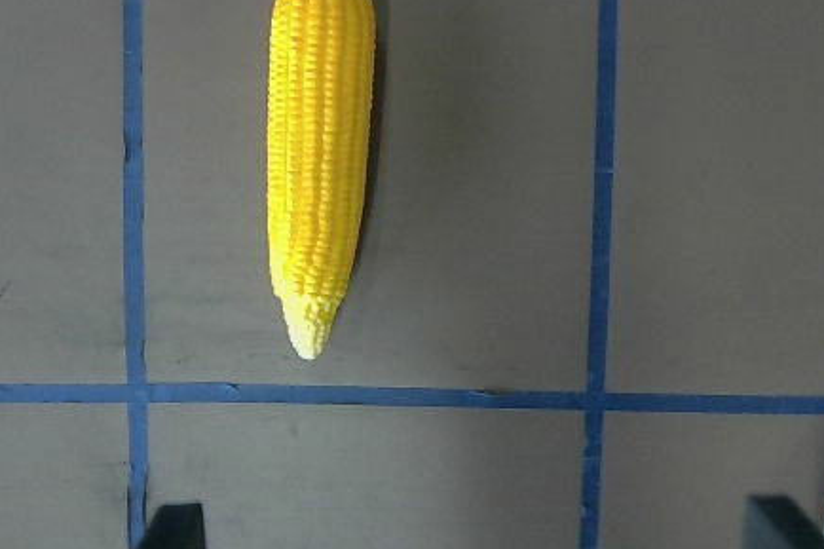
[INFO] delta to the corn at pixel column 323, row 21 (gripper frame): left: 1.8 inches / up: 4.6 inches / forward: 10.0 inches
